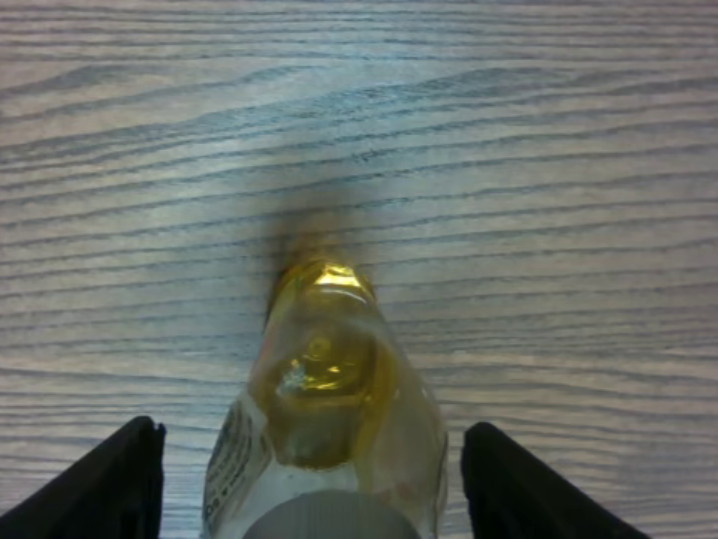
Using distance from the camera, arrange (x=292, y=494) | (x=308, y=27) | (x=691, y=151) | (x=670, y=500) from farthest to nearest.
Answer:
(x=670, y=500) → (x=691, y=151) → (x=308, y=27) → (x=292, y=494)

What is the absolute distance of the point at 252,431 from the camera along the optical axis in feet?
0.26

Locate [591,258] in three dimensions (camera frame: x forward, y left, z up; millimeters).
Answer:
(214, -99, 5)

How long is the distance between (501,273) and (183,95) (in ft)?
0.49

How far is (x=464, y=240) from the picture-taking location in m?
0.21

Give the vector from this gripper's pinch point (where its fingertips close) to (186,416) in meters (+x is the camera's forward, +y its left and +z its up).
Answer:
(0.115, 0.070, -0.031)

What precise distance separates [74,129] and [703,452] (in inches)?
12.26

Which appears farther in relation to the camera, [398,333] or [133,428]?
[398,333]

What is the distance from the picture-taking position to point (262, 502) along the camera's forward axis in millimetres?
66

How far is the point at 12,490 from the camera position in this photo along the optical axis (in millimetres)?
207

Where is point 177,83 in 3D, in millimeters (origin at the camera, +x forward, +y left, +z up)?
(188, 72, 74)

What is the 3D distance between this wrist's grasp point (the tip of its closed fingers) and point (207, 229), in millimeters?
128

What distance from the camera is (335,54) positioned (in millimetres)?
192

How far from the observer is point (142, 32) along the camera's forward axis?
0.18m

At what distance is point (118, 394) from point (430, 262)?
14.7 centimetres

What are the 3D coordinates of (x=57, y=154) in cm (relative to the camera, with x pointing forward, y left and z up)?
(18.8, 12.2, 4.6)

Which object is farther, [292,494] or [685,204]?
[685,204]

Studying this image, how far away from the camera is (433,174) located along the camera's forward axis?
0.20 m

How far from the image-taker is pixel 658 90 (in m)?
0.21

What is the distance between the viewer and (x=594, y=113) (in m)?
0.20

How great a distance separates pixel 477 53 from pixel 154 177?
140 millimetres

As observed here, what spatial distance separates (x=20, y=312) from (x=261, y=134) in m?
0.13

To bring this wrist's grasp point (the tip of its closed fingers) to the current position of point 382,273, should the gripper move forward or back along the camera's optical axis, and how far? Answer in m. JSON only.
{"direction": "forward", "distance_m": 0.113}

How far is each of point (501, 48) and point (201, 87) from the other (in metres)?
0.12

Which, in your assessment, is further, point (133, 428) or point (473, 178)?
point (473, 178)

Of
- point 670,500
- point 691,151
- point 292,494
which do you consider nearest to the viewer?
point 292,494

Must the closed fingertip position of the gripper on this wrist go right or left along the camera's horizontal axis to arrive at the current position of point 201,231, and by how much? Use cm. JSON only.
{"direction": "left", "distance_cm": 5.9}
